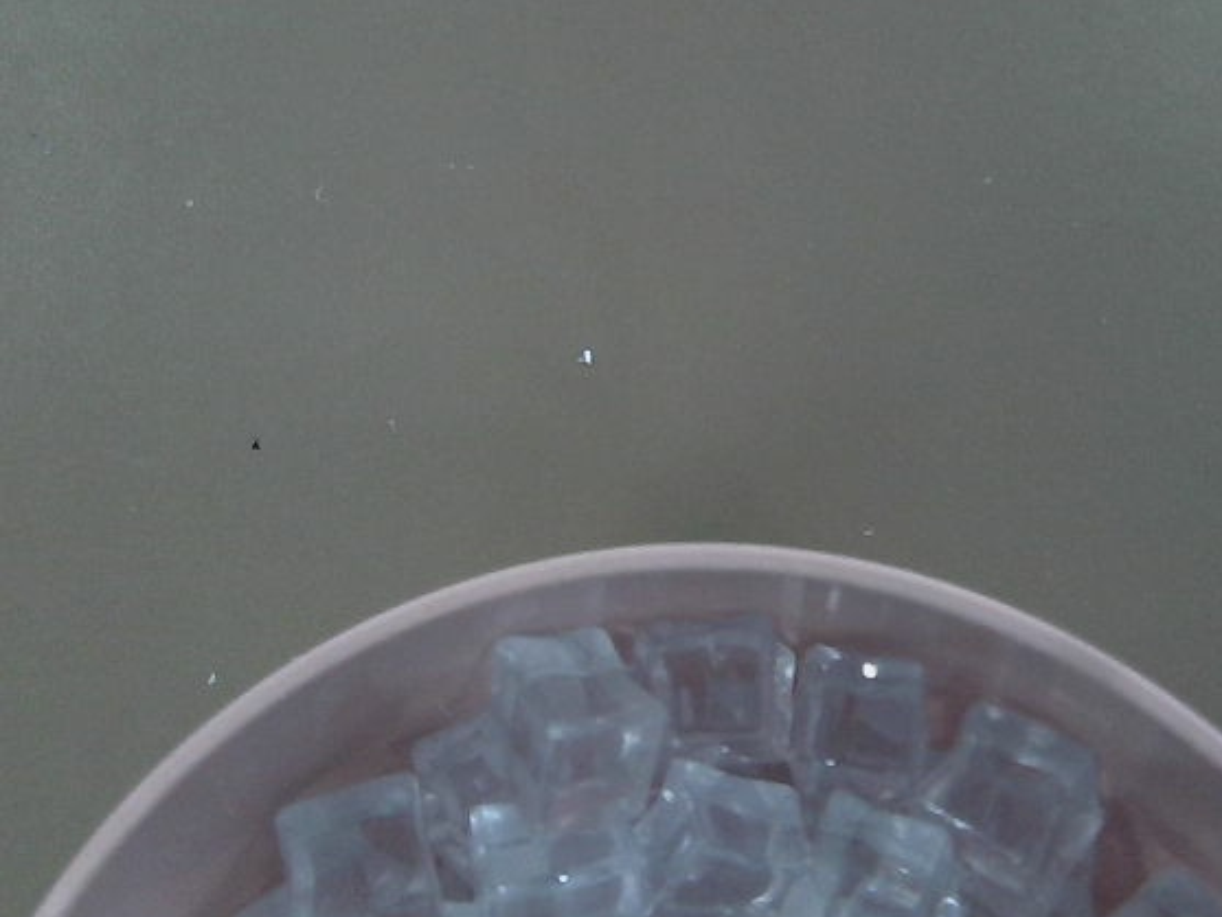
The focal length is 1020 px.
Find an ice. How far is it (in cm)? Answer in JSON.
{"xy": [725, 674], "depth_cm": 16.8}
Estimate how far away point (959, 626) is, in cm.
21.8
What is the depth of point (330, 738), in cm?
15.4
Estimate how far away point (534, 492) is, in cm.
23.7
